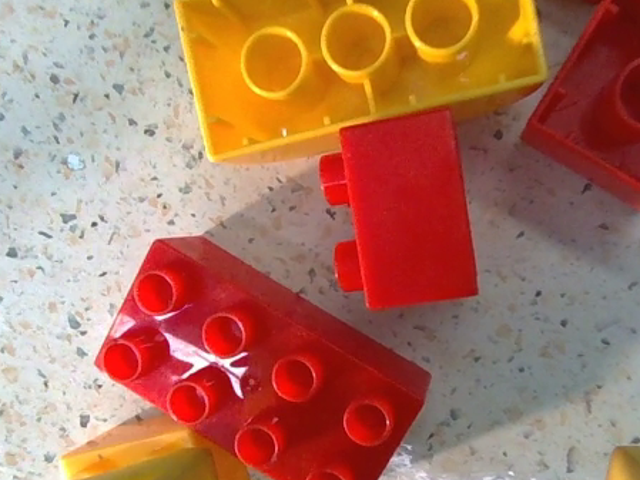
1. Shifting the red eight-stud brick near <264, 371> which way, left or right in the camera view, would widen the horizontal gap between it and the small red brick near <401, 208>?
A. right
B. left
B.
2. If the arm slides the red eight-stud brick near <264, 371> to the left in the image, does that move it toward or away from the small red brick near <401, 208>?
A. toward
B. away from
B.
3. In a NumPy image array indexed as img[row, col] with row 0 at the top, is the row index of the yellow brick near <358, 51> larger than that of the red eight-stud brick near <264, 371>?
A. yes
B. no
B.
